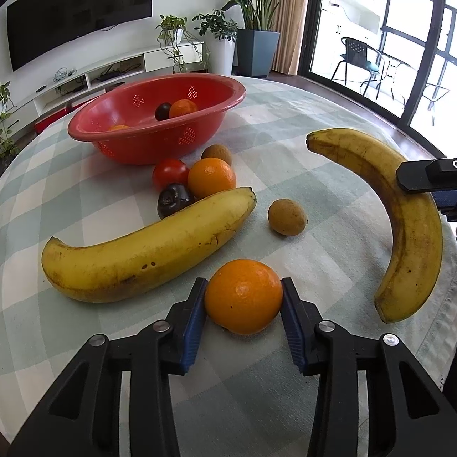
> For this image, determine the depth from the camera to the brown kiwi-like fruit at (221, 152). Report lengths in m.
0.18
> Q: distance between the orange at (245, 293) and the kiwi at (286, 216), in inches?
3
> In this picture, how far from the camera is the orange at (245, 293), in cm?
10
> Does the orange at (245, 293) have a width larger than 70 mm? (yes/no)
No
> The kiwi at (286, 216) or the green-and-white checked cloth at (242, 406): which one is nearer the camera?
green-and-white checked cloth
